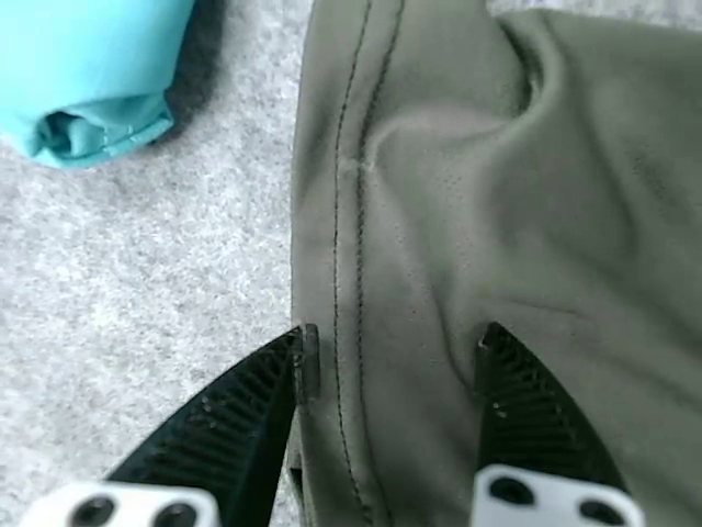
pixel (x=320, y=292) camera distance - 135 mm
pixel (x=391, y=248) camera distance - 132 mm
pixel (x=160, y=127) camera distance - 135 mm
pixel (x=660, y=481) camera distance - 133 mm
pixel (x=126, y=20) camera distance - 118 mm
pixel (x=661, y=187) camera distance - 126 mm
